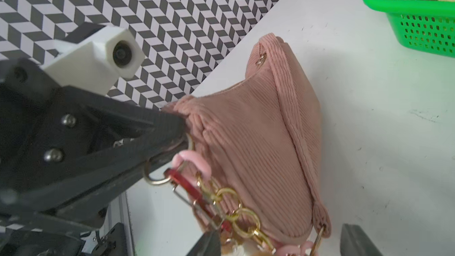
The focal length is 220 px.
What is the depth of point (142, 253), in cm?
36.5
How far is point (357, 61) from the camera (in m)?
0.356
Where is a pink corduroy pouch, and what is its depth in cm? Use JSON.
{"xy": [271, 173], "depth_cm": 17.0}
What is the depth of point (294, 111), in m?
0.232
